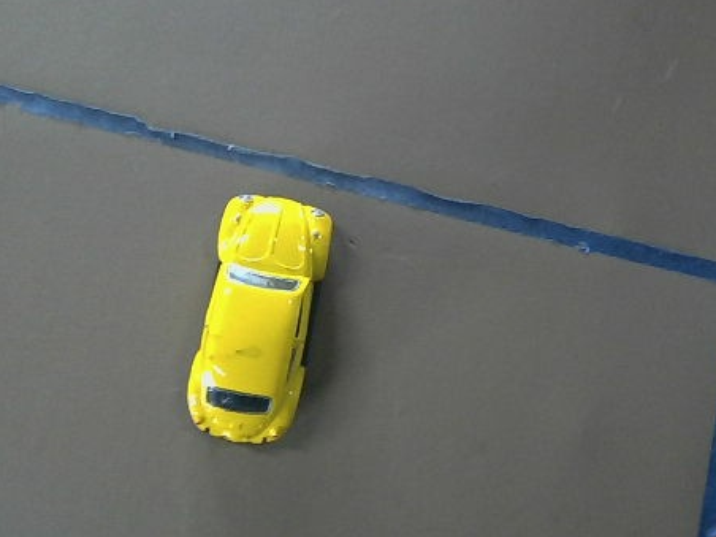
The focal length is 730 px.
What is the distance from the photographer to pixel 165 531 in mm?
331

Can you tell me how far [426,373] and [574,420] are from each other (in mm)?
73

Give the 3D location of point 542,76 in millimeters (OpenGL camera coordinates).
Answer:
(90, 93, -350)

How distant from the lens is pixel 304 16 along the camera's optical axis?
0.345 metres

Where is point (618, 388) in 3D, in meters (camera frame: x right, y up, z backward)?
(0.124, -0.057, -0.345)

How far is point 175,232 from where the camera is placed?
0.337m

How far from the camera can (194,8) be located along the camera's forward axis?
34.2cm

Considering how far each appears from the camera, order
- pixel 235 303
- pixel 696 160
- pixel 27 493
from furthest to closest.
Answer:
pixel 696 160 → pixel 27 493 → pixel 235 303

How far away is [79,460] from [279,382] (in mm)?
100

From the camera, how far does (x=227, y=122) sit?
13.40 inches

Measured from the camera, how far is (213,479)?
0.333 meters

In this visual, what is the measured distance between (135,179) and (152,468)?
0.420ft

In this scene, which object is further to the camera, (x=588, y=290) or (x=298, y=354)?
(x=588, y=290)

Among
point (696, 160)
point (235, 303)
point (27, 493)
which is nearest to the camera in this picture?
point (235, 303)

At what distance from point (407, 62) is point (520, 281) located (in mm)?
117

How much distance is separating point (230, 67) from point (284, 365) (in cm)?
14.2

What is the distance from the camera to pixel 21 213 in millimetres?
333

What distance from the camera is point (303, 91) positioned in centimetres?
34.3

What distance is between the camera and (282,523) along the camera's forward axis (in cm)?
33.4

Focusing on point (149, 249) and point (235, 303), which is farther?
point (149, 249)

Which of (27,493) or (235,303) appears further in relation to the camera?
(27,493)

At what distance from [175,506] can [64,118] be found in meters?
0.179

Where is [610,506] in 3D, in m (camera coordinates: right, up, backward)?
(0.118, -0.111, -0.343)
